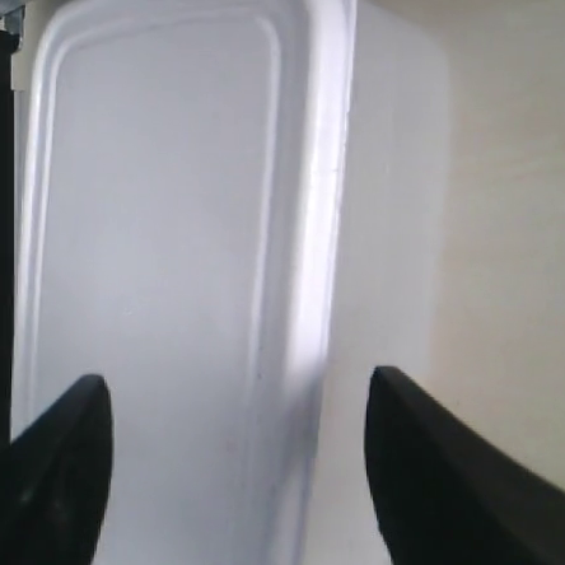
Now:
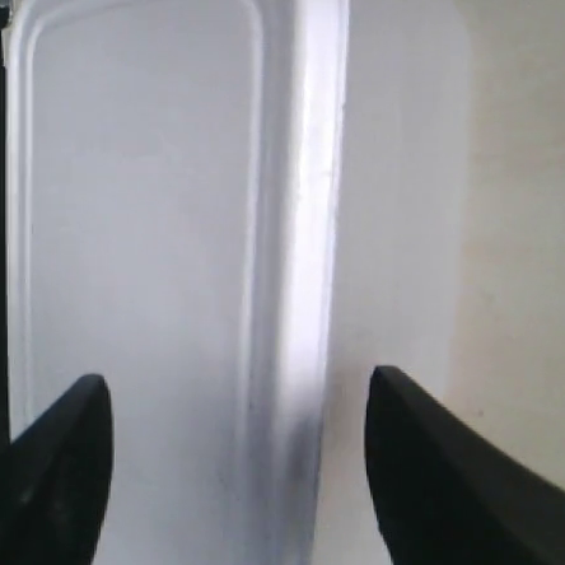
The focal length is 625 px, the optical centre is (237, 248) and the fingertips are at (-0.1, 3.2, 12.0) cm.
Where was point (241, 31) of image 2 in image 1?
[259, 52]
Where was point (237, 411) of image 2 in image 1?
[244, 398]
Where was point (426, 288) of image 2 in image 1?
[411, 288]
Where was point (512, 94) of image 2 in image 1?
[483, 119]
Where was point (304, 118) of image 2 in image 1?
[316, 121]
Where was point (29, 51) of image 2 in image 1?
[54, 69]
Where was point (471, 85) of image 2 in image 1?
[449, 110]
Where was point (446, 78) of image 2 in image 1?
[428, 103]
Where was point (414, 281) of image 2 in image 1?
[400, 282]
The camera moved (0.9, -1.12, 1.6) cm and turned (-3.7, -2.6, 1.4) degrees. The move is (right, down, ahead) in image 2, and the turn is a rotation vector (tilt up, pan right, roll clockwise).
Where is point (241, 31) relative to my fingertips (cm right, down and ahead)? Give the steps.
Match in image 1: (259, 52)
Lens distortion: small
Without the rotation = (259, 52) rotated by (3.7, 2.6, -1.4) degrees = (283, 5)
Parallax in x = 283 − 241 = 42 px
Pixels from centre = 283 − 237 = 46 px
Depth = (focal length × move right − pixels from centre × move ahead) ÷ parallax = (625 × 0.9 − 46 × 1.6) ÷ 42 = (562.5 − 73.6) ÷ 42 = 488.9 ÷ 42 = 11.6 cm
Right of the camera = (x − centre x) × depth ÷ focal length = (241 − 237) × 11.6 ÷ 625 = 0.1 cm
Down from the camera = (y − centre y) × depth ÷ focal length = (31 − 248) × 11.6 ÷ 625 = -4.0 cm
From the fingertips = (right, down, depth) − fingertips = (0.1, -4.0, 11.6) − (-0.1, 3.2, 12.0) = (0.2, -7.2, -0.4) cm
Would closing now pinch that exact spot? no
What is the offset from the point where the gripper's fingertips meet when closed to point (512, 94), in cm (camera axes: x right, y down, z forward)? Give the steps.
Match in image 1: (483, 119)
Lens distortion: small
Without the rotation = (483, 119) rotated by (3.7, 2.6, -1.4) degrees = (517, 67)
Parallax in y = 67 − 94 = -27 px
Pixels from centre = 67 − 248 = -181 px
Depth = (focal length × move down − pixels from centre × move ahead) ÷ parallax = (625 × (-1.12) − (-181) × 1.6) ÷ (-27) = (-700 − (-289.6)) ÷ (-27) = -410.4 ÷ (-27) = 15.2 cm
Right of the camera = (x − centre x) × depth ÷ focal length = (512 − 237) × 15.2 ÷ 625 = 6.7 cm
Down from the camera = (y − centre y) × depth ÷ focal length = (94 − 248) × 15.2 ÷ 625 = -3.7 cm
From the fingertips = (right, down, depth) − fingertips = (6.7, -3.7, 15.2) − (-0.1, 3.2, 12.0) = (6.8, -6.9, 3.2) cm
Would closing now pinch that exact spot? no
